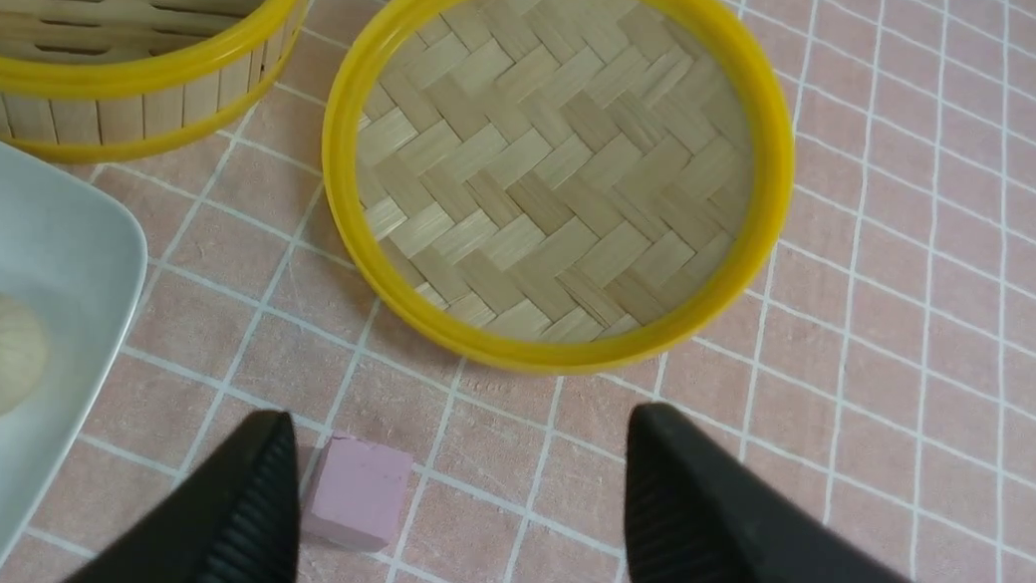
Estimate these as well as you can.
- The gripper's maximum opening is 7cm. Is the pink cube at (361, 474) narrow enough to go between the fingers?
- Yes
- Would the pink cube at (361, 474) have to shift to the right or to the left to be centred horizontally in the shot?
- Right
